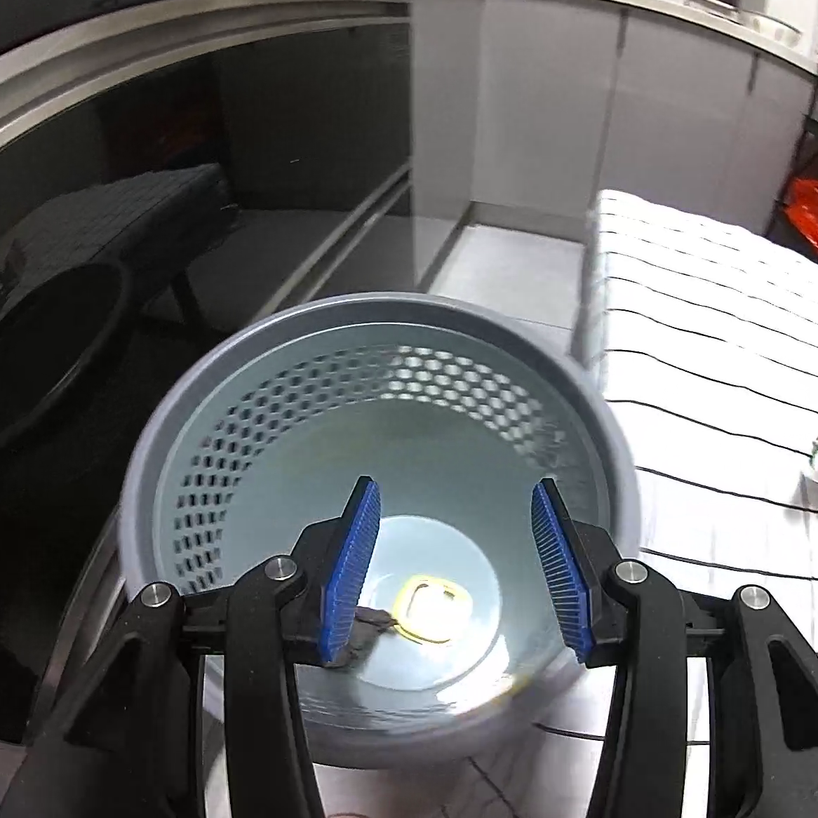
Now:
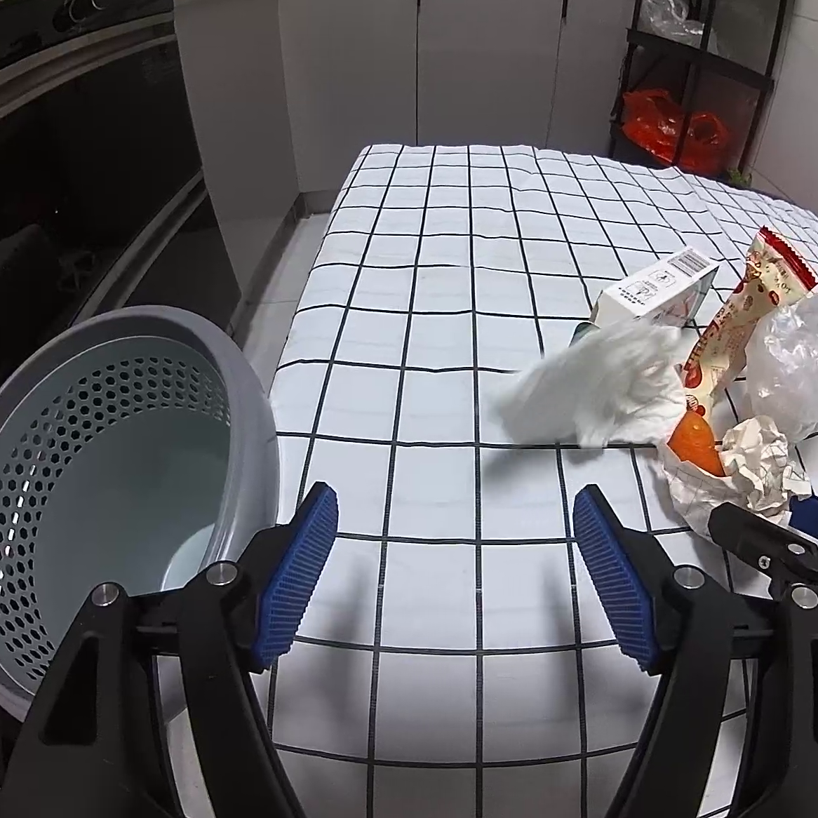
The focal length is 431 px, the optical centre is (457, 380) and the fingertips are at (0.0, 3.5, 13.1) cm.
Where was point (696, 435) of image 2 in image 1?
out of view
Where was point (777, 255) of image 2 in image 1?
out of view
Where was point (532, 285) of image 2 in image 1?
[783, 375]
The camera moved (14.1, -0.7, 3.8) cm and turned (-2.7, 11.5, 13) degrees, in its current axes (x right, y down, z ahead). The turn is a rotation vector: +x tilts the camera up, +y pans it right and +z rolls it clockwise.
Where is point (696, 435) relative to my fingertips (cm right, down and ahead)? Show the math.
In image 1: out of view, so can't triangulate
Estimated depth ≈ 18.0 cm
Right of the camera ≈ 11.3 cm
Down from the camera ≈ 2.6 cm
From the fingertips = (right, down, depth) - fingertips = (11.3, 2.6, 18.0) - (0.0, 3.5, 13.1) = (11.3, -0.9, 4.9) cm
Is that point where the fingertips would close? no
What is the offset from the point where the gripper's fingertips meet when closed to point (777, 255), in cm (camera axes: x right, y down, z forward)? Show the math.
In image 1: out of view, so can't triangulate
Estimated depth ≈ 17.5 cm
Right of the camera ≈ 17.0 cm
Down from the camera ≈ -6.6 cm
From the fingertips = (right, down, depth) - fingertips = (17.0, -6.6, 17.5) - (0.0, 3.5, 13.1) = (17.0, -10.1, 4.4) cm
Is that point where the fingertips would close? no
